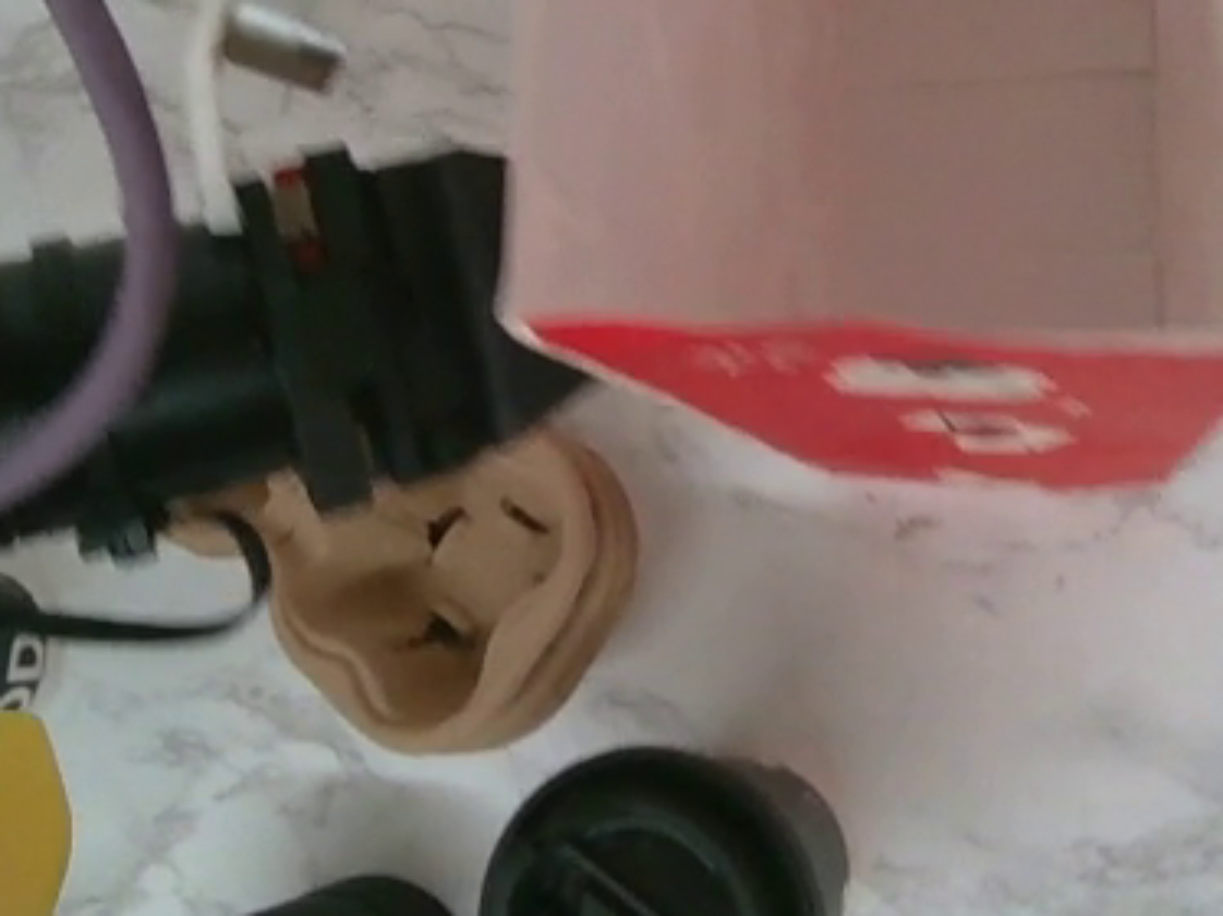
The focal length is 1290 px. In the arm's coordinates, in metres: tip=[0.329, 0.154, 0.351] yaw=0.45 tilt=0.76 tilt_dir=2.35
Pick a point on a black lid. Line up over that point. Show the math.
Black lid: at (655, 914)
Going straight down, the gripper lands at: (1018, 690)
Offset right in the image ~ -0.078 m
Offset up in the image ~ -0.048 m
Image right, in the arm's axes = (cos(yaw), sin(yaw)) = (cos(0.45), sin(0.45)) = (0.900, 0.435)
Image up, in the arm's axes = (-sin(yaw), cos(yaw)) = (-0.435, 0.900)
Move = offset right * image right + offset up * image up = -0.078 * (0.900, 0.435) + (-0.048) * (-0.435, 0.900) = (-0.049, -0.077) m
New position = tip + move = (0.329, 0.154) + (-0.049, -0.077) = (0.280, 0.077) m
Length of the move = sqrt((-0.049)**2 + (-0.077)**2) = 0.091 m
Lined up before the move (within 0.02 m)? 0.091 >= 0.02, so no
